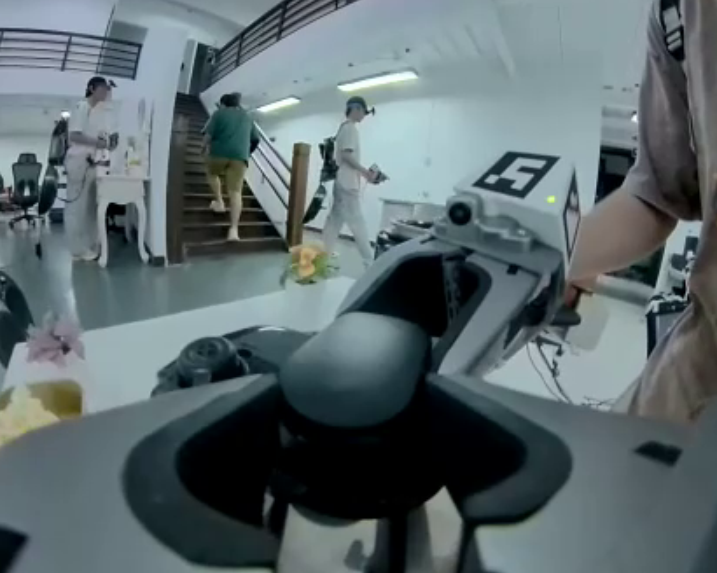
Which sits closer to the camera, the surface at [116, 250] or the surface at [462, 334], in this frame? Answer: Pretty sure it's the surface at [462, 334].
Report the depth value at the surface at [245, 238]. (Unit: feet) Round it. Answer: 9 ft from the camera.
What's the depth to the surface at [497, 95]? (Unit: feet) Round it. Answer: 8 ft from the camera.
How far is the surface at [478, 27] from me, looking through this camera? (Unit: feet) Round it. Answer: About 6 ft.
Find the real distance, not the image one, between the surface at [326, 42] and the surface at [116, 250]. (Unit: feet) Round it. Answer: roughly 11 ft
Estimate depth: the surface at [326, 42]. (Unit: feet) Round it. Answer: Maybe 8 ft.
Roughly how far is the surface at [462, 334] from the surface at [245, 238] in the actual scene? (Unit: feet) Round it. Answer: Estimated: 10 ft.
